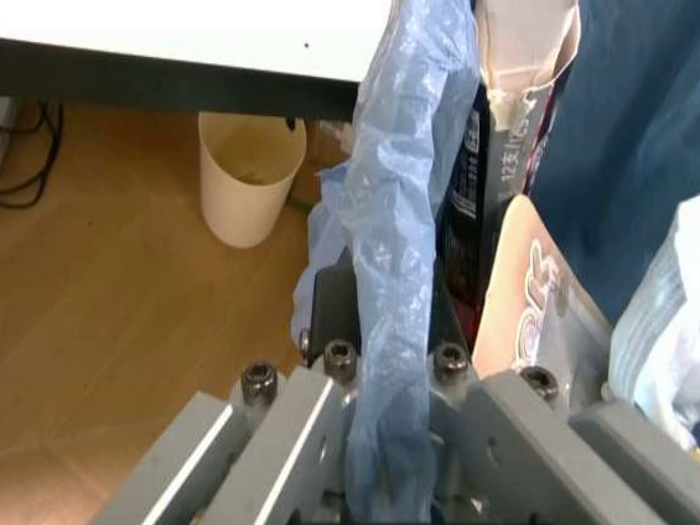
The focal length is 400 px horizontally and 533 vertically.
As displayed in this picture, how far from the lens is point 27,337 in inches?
29.57

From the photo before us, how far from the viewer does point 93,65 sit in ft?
0.578

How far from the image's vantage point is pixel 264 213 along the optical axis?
34.64 inches

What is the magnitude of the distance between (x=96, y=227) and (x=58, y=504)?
1.377 feet

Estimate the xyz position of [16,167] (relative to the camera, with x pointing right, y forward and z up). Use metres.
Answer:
(-0.723, 0.841, 0.154)

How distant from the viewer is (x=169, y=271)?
2.929 feet

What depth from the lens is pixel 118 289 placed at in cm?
84.0

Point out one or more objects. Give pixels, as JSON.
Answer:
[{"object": "blue bag", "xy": [397, 280]}, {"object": "cream bucket", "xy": [248, 175]}]

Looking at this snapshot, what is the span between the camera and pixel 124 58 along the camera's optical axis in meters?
0.177

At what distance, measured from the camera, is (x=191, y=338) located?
864 millimetres

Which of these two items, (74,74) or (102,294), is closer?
(74,74)

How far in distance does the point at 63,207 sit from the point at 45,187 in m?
0.052

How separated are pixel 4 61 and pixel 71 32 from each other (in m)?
0.031

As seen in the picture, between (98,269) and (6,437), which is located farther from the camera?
(98,269)

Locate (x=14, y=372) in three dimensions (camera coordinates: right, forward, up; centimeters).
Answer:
(-62.5, 72.5, -15.3)

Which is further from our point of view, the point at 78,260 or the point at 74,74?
the point at 78,260

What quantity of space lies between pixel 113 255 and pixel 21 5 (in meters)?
0.800

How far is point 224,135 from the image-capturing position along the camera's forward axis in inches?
36.75
